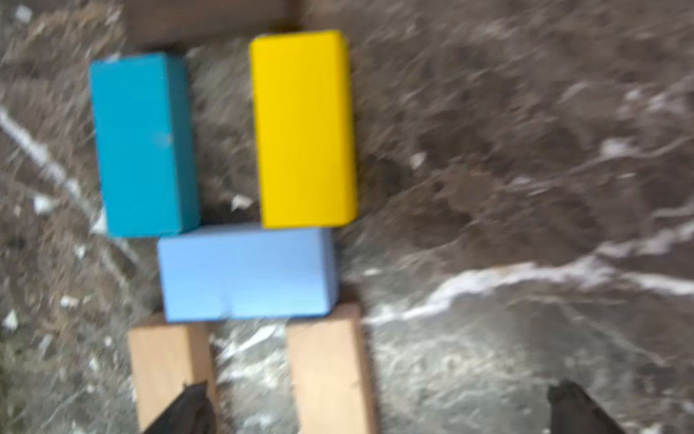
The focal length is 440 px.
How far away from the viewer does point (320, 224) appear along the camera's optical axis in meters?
0.15

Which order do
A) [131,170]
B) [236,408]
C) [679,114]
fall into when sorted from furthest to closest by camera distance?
1. [236,408]
2. [131,170]
3. [679,114]

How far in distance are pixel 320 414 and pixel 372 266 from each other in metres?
0.05

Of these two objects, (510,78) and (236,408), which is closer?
(510,78)

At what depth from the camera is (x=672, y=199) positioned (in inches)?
5.49

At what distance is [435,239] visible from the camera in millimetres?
158

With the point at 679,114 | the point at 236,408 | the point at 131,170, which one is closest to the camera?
the point at 679,114

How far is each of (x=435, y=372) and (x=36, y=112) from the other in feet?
0.61

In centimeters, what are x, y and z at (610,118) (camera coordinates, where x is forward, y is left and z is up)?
(13.9, -8.9, 3.1)

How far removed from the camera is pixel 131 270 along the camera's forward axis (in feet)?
0.62

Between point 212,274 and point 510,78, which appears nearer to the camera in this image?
point 510,78

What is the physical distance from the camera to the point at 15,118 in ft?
0.62

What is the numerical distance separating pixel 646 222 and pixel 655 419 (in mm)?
64

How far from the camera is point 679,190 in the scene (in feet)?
0.45

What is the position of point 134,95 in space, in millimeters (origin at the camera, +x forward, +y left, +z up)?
(159, 75, 41)

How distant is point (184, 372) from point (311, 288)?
0.06m

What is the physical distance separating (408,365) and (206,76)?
127 millimetres

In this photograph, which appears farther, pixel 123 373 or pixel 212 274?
pixel 123 373

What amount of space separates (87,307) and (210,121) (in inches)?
3.58

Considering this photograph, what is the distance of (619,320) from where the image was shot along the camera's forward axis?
0.15 m

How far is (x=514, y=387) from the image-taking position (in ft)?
0.53

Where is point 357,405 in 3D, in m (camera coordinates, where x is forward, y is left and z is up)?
(0.160, -0.005, -0.059)

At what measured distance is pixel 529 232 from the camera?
15.1 cm
